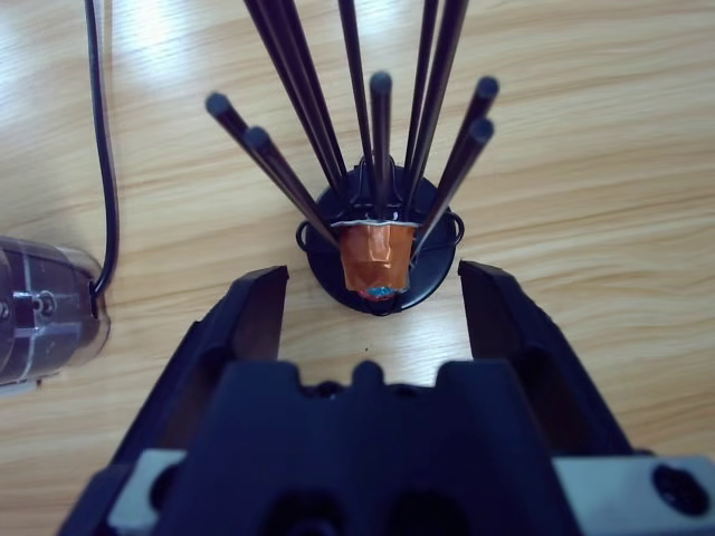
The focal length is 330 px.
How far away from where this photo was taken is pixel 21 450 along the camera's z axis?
0.818 feet

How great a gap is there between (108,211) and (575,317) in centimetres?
35.6

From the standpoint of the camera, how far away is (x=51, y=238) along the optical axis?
0.849 ft

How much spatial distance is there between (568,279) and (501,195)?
0.08 m

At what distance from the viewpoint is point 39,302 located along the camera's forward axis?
199 millimetres

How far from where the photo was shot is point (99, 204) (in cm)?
25.8

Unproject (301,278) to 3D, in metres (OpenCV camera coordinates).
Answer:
(-0.049, -0.004, 0.247)

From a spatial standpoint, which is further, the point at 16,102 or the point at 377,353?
the point at 16,102

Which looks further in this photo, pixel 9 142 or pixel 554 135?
pixel 9 142

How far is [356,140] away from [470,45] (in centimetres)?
11.4

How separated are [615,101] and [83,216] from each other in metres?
0.42

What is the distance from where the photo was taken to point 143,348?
250mm

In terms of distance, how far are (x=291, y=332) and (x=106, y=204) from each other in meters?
0.17

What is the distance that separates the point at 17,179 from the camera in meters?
0.26

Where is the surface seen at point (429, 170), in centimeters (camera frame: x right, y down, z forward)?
(4.7, -8.5, 24.8)

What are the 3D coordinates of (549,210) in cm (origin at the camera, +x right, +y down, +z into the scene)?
(13.4, -5.4, 24.3)

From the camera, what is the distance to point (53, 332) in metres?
0.21

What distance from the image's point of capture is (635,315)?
236mm

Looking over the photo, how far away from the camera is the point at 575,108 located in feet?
0.81

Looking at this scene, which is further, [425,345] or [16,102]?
[16,102]

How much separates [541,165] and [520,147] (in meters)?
0.02
